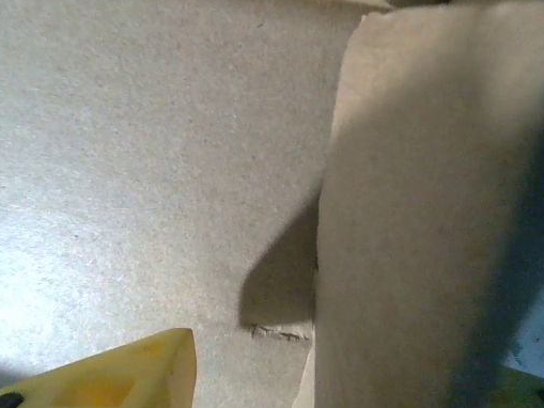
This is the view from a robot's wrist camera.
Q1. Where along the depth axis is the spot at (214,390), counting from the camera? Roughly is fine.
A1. 13 cm

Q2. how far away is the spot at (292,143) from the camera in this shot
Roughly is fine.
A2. 12 cm

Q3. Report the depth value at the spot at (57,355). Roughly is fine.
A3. 14 cm

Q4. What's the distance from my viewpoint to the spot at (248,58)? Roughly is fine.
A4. 12 cm

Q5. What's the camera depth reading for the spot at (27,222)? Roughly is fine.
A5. 14 cm

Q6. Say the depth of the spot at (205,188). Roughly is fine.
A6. 13 cm

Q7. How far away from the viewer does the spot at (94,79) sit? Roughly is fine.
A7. 13 cm

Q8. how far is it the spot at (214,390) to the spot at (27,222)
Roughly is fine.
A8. 8 cm

